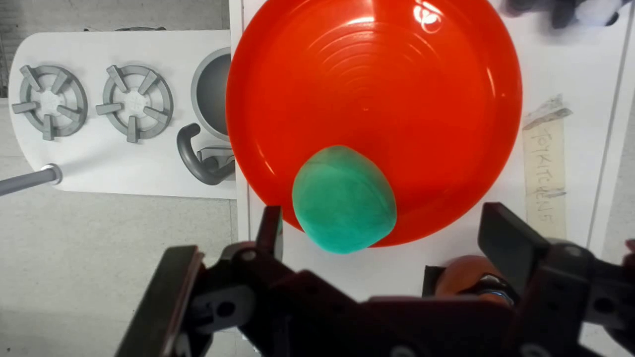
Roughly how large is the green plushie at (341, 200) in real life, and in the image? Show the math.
Real size ≈ 6.1 cm
Edge pixels: (312, 156), (371, 244)
Size in the image = sqrt((371 - 312)^2 + (244 - 156)^2) = 106 px
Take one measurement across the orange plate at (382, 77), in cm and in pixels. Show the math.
Real size ≈ 18.1 cm
Edge pixels: (227, 123), (519, 123)
Size in the image = 519 - 227 = 292 px
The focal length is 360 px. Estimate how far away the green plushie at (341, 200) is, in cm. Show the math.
Depth = focal length * real size / size in the image = 360 * 6.1 / 106 = 20.7 cm
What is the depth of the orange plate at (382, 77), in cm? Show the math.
Depth = focal length * real size / size in the image = 360 * 18.1 / 292 = 22.3 cm
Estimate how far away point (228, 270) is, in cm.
11.2
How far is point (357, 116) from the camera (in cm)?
24.7
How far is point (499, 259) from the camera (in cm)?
14.6
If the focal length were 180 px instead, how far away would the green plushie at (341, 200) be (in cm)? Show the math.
Depth = focal length * real size / size in the image = 180 * 6.1 / 106 = 10.4 cm
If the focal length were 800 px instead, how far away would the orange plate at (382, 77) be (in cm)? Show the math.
Depth = focal length * real size / size in the image = 800 * 18.1 / 292 = 49.6 cm
